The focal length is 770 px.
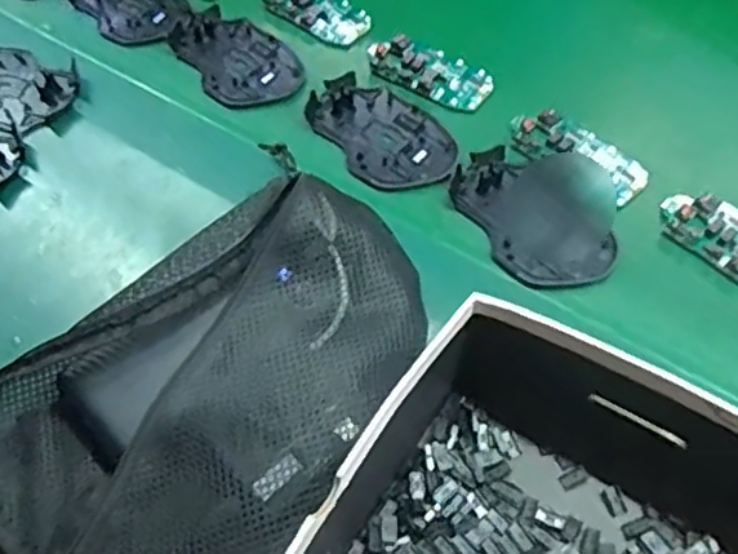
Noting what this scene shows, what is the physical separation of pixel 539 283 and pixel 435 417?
0.119m

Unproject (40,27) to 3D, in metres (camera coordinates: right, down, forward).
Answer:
(-0.266, -0.202, 0.617)

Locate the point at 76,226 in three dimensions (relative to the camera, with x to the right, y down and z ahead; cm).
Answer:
(-19.8, -3.4, 51.6)

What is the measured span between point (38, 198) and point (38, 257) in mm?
50

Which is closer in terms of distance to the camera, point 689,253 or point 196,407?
point 196,407

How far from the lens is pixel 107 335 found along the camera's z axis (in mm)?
413

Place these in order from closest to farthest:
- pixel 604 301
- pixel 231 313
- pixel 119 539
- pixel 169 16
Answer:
pixel 119 539, pixel 231 313, pixel 604 301, pixel 169 16

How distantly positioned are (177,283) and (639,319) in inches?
10.87

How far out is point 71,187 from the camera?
53.3 cm

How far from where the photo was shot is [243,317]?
42.1cm

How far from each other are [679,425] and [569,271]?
0.110 m

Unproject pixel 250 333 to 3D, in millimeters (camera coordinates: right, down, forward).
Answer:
(-64, 31, 416)

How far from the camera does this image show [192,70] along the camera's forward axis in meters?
0.604

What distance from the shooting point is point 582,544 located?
39.3 centimetres

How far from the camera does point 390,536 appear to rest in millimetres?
390

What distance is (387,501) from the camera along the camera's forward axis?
400 mm

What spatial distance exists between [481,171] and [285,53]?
0.190 m

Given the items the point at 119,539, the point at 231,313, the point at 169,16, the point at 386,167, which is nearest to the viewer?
the point at 119,539

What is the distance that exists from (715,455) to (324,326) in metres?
0.226

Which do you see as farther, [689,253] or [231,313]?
[689,253]

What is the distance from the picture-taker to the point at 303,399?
405 millimetres

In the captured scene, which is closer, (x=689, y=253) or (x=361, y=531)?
(x=361, y=531)

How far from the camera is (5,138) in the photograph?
0.550 m
